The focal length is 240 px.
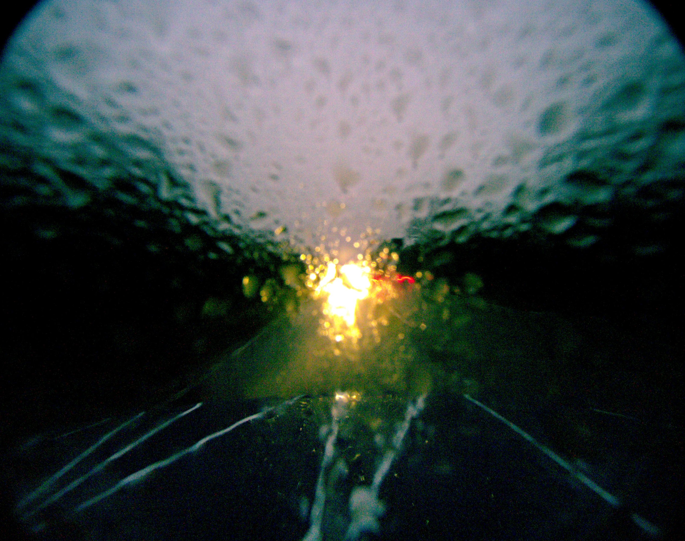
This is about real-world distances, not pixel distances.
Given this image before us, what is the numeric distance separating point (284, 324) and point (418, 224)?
31.4 m

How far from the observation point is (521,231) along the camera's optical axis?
14.0 meters

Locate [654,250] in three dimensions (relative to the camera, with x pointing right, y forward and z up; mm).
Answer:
(10014, 7753, 722)

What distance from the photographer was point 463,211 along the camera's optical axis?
1271 inches

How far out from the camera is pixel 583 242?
977 cm

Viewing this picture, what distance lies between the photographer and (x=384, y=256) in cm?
1806

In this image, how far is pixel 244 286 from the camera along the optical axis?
16552mm

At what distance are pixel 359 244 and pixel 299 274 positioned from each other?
17.7m

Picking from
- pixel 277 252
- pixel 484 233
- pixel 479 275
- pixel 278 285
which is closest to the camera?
pixel 479 275

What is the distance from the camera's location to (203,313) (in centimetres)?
1543

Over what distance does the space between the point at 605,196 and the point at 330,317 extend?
14.4m

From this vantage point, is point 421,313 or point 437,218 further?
point 437,218

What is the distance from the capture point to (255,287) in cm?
1967

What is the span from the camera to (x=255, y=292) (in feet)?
66.3

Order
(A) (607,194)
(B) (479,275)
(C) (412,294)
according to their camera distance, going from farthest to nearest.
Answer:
(B) (479,275) > (C) (412,294) > (A) (607,194)

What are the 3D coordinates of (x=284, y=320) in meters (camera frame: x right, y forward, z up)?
(-2.09, 8.51, -1.67)

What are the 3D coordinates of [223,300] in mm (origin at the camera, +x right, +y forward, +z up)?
(-6504, 12970, -1449)

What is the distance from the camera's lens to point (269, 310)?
1043 centimetres

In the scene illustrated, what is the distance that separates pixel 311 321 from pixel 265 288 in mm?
13966

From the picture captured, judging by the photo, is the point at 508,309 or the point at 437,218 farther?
the point at 437,218

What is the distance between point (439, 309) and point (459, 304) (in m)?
1.63

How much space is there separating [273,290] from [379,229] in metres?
10.5

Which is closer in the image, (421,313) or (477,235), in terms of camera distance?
(421,313)
